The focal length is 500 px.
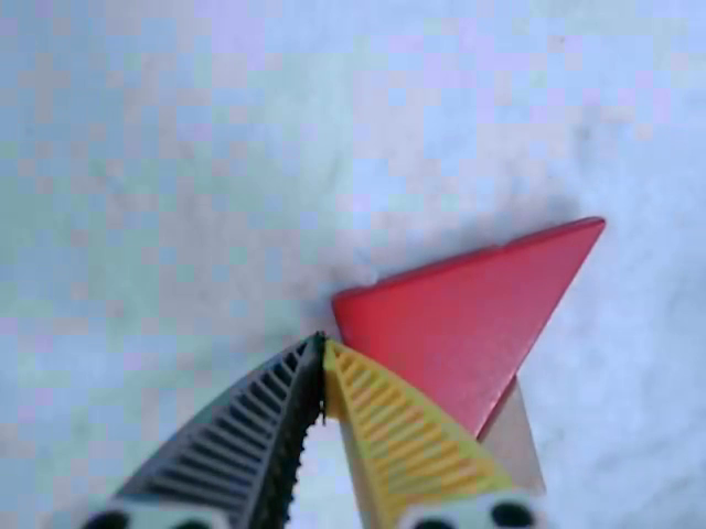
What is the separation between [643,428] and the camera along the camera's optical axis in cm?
13.6

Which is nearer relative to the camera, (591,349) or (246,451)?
(246,451)

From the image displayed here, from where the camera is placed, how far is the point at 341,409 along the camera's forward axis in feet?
0.354

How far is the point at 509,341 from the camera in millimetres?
121

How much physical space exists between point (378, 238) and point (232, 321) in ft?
0.137

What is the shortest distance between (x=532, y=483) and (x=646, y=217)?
0.075 meters

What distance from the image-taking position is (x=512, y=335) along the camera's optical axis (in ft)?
0.396

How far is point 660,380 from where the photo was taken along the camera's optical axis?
134 millimetres

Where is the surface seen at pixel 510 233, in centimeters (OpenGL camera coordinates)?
(3.9, 0.8, -12.5)

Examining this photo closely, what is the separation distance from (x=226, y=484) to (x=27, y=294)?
7.5 cm

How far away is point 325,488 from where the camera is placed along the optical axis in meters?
0.132

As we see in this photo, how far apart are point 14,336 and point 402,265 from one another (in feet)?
0.313

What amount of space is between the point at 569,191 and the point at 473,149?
27 mm

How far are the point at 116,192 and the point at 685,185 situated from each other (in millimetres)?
139

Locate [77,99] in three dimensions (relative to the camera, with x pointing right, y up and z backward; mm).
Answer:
(-62, 38, -113)

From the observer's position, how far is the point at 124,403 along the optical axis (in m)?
0.125

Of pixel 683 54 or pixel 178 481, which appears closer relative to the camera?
pixel 178 481

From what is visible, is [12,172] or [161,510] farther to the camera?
[12,172]

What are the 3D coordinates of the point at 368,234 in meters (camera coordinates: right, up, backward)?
(0.004, 0.008, -0.123)

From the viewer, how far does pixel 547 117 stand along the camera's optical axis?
121 mm

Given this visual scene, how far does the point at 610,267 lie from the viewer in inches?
5.04
